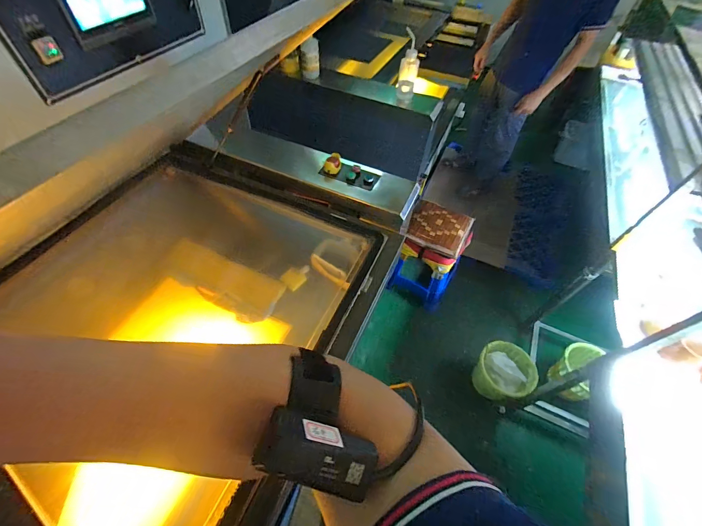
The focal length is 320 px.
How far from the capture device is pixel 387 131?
1.543 metres

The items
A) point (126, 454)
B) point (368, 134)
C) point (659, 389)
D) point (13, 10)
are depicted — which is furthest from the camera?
point (368, 134)

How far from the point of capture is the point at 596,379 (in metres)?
1.089

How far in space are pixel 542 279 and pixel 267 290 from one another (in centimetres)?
159.8

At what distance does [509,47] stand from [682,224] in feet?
4.348

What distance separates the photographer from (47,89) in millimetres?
591

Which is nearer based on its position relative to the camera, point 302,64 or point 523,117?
point 302,64

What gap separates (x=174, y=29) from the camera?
771mm

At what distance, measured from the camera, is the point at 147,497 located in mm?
744

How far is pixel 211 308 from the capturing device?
1010 mm

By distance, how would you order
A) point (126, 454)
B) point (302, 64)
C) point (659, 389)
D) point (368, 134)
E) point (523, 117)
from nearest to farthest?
point (126, 454) → point (659, 389) → point (302, 64) → point (368, 134) → point (523, 117)

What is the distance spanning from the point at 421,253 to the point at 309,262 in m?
0.795

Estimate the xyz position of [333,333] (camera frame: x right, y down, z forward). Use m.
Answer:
(-0.041, 0.164, 0.734)

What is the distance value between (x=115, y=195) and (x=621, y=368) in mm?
1764

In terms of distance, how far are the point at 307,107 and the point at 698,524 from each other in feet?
6.594

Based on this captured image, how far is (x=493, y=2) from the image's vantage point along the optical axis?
7.160 ft

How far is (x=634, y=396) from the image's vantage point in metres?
1.066

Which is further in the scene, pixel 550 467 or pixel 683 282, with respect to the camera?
pixel 550 467

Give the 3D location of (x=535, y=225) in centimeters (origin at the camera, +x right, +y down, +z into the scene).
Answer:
(124.3, -24.9, 212.2)

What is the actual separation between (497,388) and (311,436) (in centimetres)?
168.2

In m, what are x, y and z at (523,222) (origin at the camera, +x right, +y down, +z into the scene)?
(1.302, -0.303, 2.382)

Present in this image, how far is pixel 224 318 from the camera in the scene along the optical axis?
98.8cm

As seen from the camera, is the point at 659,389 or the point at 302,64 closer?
the point at 659,389
